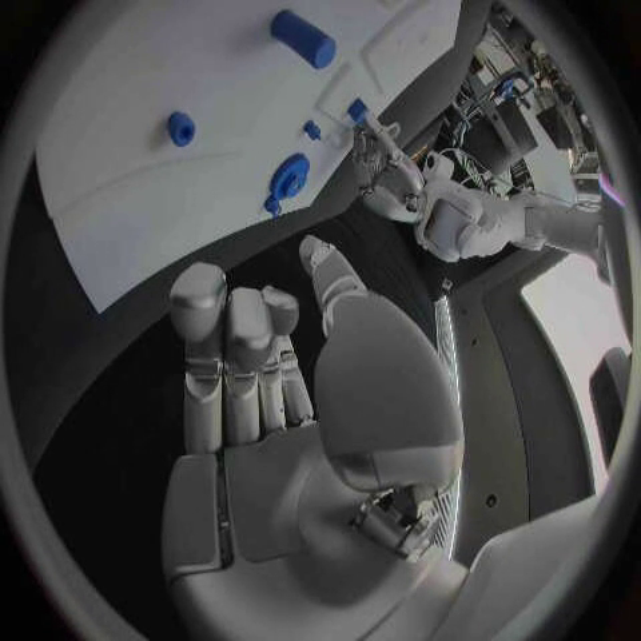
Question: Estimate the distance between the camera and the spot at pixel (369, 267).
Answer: 4.8 feet.

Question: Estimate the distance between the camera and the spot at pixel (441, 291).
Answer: 7.4 feet.

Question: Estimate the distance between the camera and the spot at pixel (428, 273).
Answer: 7.4 feet.

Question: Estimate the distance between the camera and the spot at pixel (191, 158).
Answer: 0.3 feet.

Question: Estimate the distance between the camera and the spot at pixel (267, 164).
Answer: 0.5 feet.

